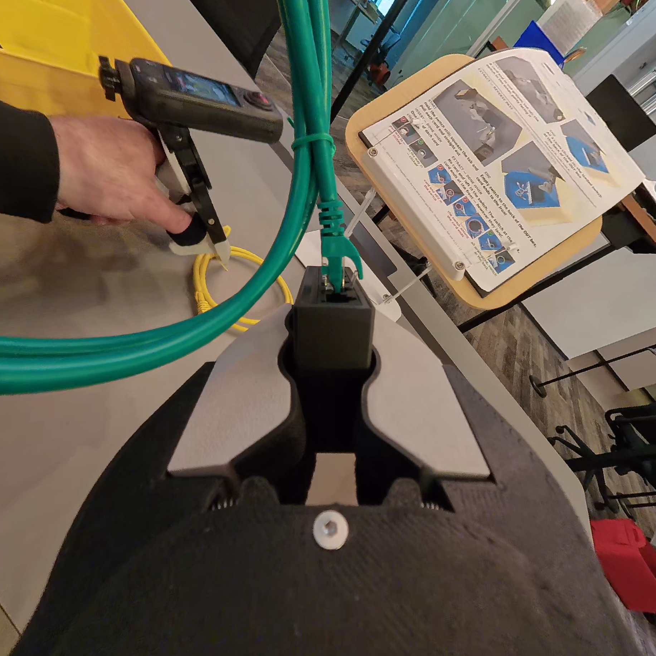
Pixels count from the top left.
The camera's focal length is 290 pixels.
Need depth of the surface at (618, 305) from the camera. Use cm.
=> 360
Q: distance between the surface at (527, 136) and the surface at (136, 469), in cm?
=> 56
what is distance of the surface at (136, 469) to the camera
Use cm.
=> 6
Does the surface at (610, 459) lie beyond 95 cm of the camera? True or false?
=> True
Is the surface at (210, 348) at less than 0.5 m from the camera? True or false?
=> True
